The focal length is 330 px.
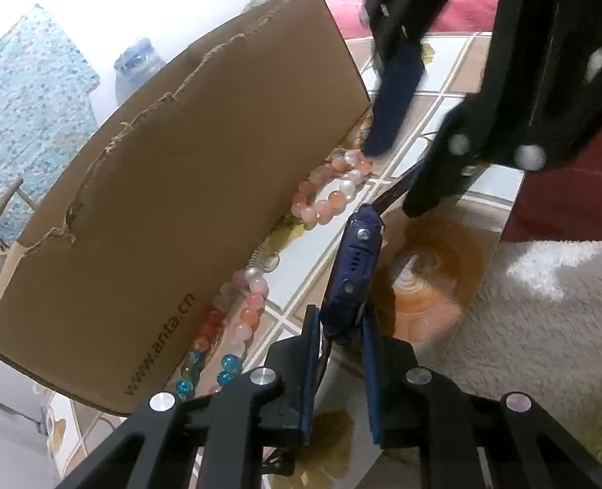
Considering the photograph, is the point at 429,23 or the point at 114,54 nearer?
the point at 429,23

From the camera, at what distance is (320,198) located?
20.0cm

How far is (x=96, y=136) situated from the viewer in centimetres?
32.4

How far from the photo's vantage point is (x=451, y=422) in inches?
2.35

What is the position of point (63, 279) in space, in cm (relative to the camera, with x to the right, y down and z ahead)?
(-13.1, 2.0, 14.3)

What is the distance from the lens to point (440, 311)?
12.5 centimetres

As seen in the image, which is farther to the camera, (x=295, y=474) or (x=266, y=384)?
(x=295, y=474)

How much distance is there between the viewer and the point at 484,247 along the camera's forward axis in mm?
130

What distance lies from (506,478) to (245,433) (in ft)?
0.19

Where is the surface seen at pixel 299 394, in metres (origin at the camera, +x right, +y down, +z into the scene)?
(-0.001, 0.039, 0.078)

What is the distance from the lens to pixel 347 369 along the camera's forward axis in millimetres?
130

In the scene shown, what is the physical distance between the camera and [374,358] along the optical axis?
0.09 m

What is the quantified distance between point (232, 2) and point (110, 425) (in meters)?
2.45

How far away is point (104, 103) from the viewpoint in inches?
60.28

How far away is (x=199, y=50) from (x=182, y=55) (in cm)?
4.0

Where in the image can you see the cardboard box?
(168,216)

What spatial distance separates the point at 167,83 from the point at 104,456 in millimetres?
416

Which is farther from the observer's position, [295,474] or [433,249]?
[433,249]
